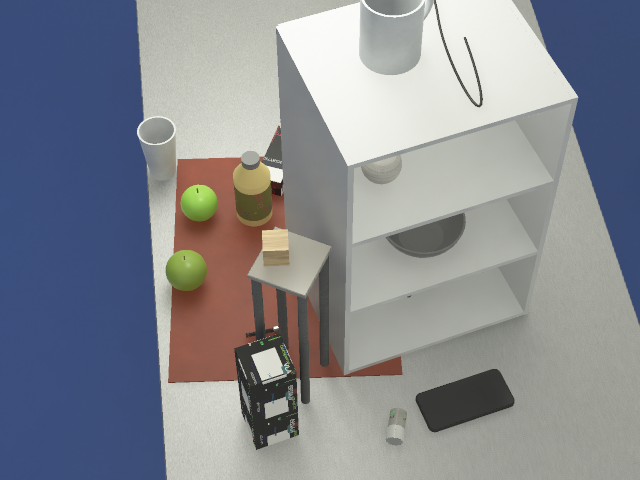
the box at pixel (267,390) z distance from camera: 1.74 m
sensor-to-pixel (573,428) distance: 1.88 m
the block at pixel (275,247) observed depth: 1.67 m
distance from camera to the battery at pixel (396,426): 1.86 m
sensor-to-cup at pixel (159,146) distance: 2.09 m
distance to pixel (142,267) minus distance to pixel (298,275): 1.18 m
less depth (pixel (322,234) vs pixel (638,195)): pixel (322,234)
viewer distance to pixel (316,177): 1.72 m
